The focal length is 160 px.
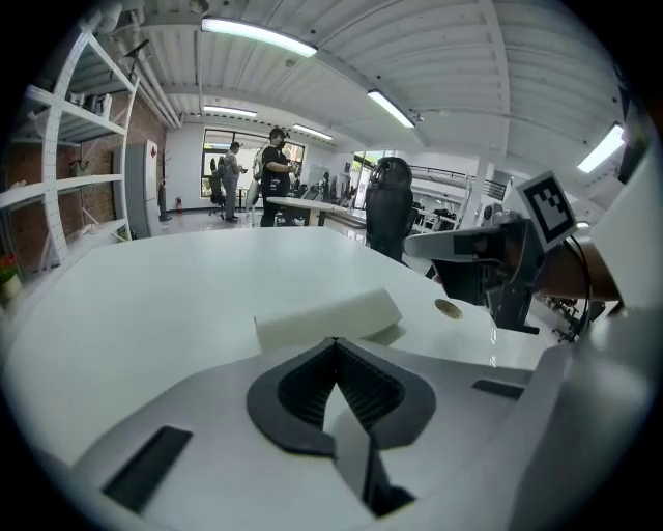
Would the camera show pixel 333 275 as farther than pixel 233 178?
No

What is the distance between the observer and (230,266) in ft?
0.822

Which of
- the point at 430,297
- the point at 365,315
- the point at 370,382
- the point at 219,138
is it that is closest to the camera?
the point at 370,382

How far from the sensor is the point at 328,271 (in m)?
0.306

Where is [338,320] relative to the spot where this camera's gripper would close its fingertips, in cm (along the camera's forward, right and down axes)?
(5.1, -0.2, 0.9)

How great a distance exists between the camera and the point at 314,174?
5117 mm

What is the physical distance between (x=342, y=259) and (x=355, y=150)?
18.683ft

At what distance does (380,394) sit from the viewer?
0.070 m

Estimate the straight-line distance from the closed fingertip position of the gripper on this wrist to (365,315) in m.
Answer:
0.070

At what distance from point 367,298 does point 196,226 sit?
152.99 inches

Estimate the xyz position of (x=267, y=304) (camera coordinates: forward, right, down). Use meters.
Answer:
(0.193, -0.085, 0.054)

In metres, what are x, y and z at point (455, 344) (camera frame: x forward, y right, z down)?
(0.175, 0.175, 0.117)

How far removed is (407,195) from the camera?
65.7cm

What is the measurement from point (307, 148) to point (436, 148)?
4102 mm

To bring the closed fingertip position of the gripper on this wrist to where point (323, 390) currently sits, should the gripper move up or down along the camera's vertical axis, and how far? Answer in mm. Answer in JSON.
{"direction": "down", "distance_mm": 29}

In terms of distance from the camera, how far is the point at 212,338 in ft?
0.423

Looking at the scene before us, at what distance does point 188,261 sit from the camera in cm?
23.0

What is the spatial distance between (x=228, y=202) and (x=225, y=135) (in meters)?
2.767

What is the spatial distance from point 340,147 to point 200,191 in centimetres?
493.9

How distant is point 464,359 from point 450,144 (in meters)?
4.812

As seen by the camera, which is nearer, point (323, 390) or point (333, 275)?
point (323, 390)

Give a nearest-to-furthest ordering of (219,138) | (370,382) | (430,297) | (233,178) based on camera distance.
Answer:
(370,382), (430,297), (233,178), (219,138)

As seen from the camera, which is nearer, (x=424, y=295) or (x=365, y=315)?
(x=365, y=315)

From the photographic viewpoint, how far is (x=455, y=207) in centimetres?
308.2

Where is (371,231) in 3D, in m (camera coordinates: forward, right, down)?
(1.065, 0.270, -0.219)

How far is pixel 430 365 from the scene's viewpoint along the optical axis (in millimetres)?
70

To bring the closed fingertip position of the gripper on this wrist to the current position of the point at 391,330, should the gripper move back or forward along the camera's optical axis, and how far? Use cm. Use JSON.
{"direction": "forward", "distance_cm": 8.0}
